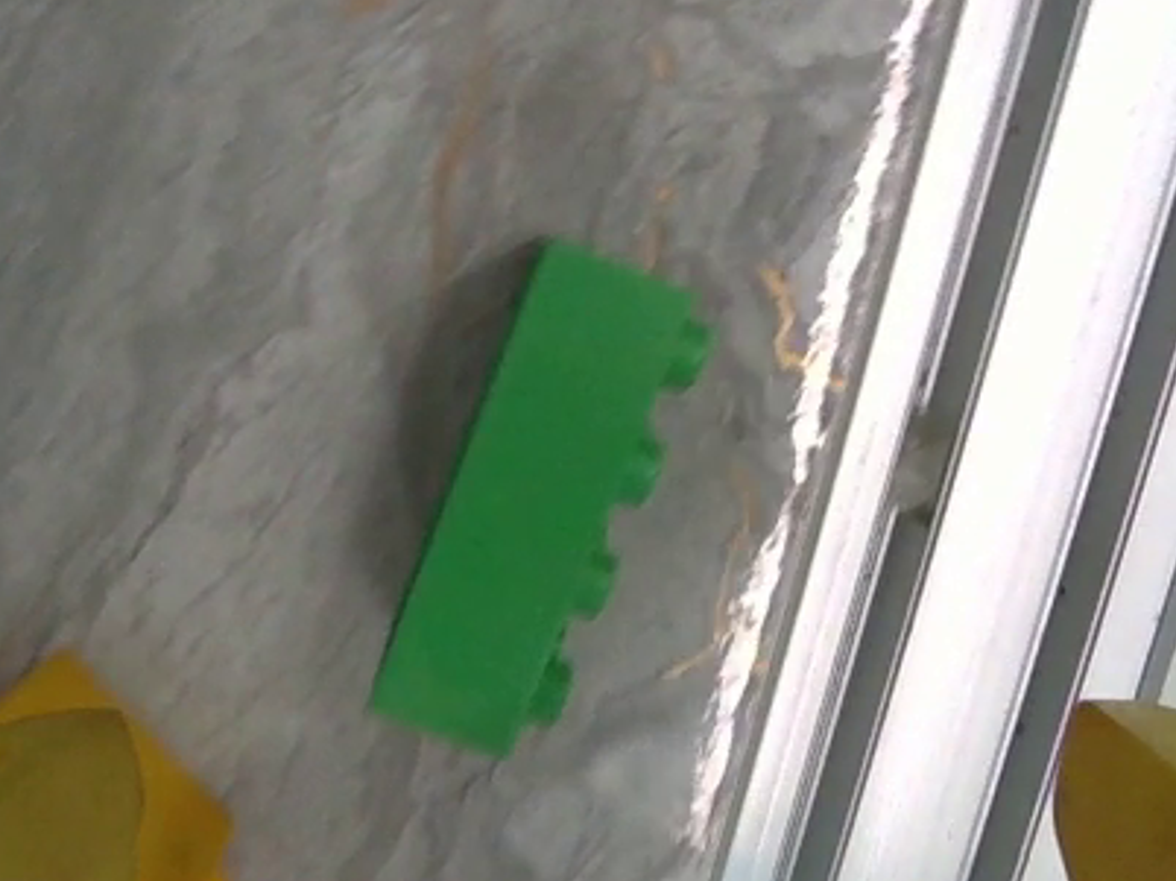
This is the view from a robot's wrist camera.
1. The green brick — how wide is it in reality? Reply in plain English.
Somewhere near 2.0 cm.
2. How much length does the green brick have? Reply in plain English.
Maybe 6.3 cm.
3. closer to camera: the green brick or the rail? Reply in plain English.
The nearer one is the green brick.
